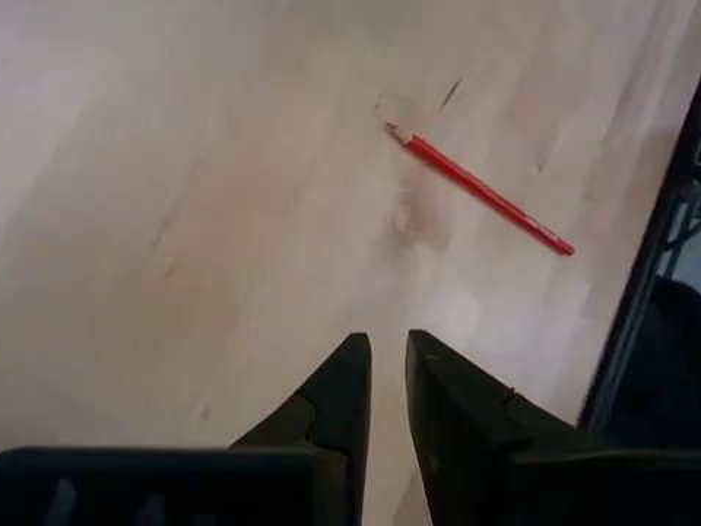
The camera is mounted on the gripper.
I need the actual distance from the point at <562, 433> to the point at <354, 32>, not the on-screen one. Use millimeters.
About 227 mm
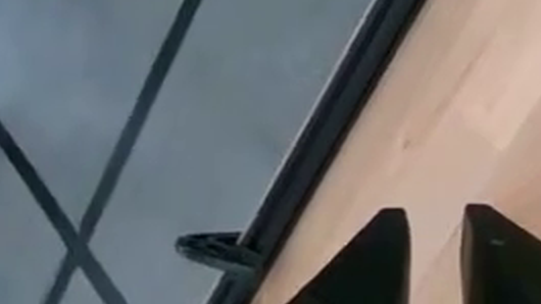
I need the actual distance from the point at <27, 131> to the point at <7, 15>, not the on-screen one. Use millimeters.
About 510 mm
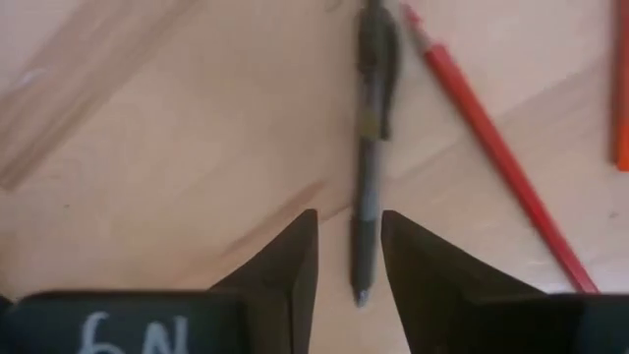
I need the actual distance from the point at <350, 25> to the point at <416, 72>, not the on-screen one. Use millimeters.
About 28 mm
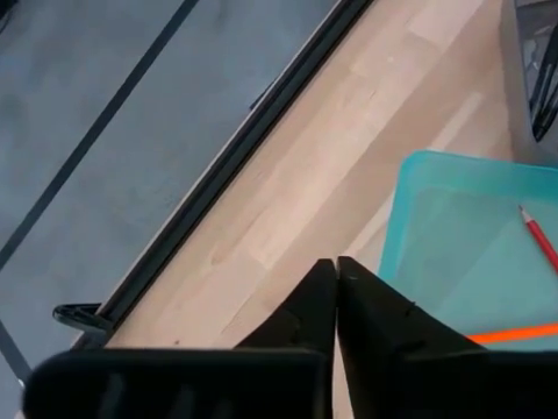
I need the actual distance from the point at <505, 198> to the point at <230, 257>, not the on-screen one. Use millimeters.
About 273 mm
